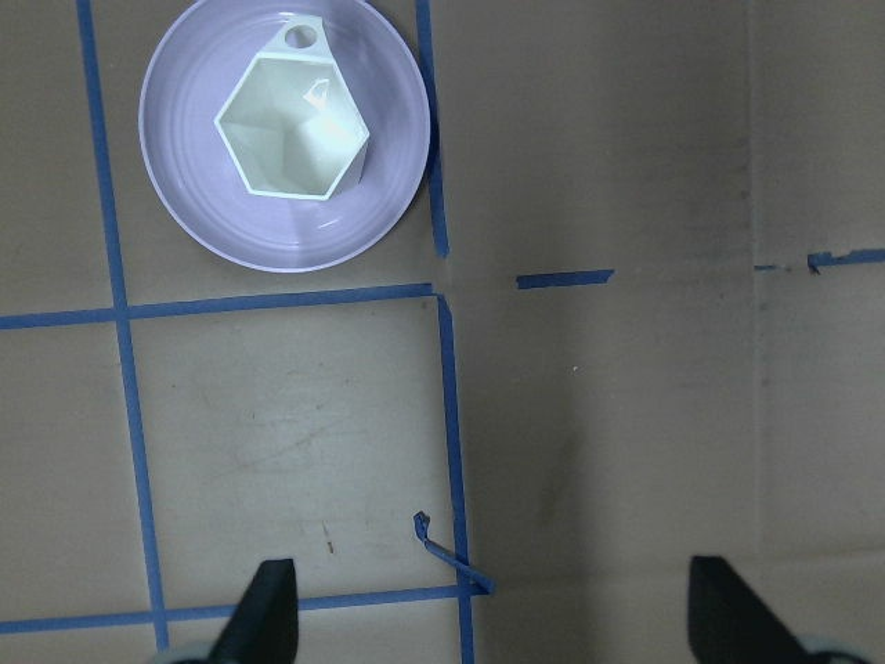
I want to know the distance between the gripper fingertips and the cup.

~15.0 inches

